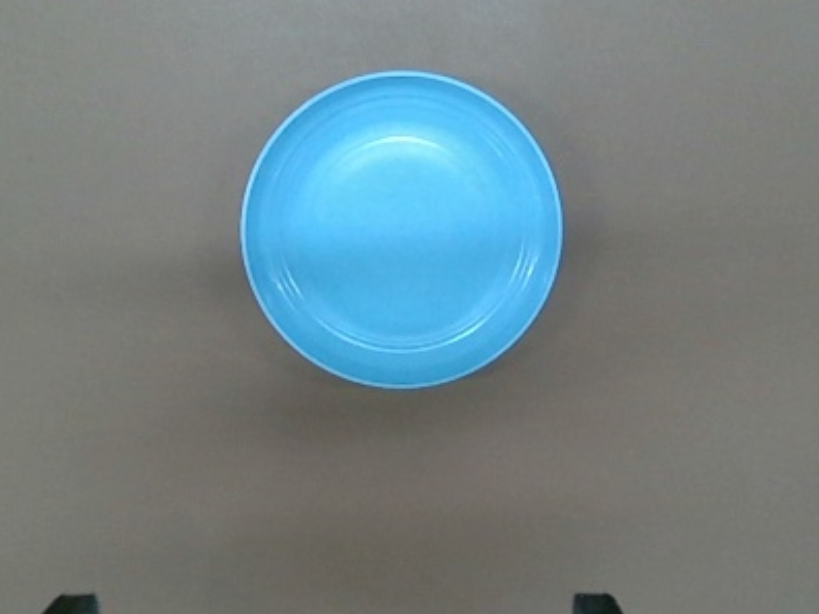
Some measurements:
**How wide must the gripper open to fit around the blue plate?
(A) 19.6 cm
(B) 37.5 cm**
A

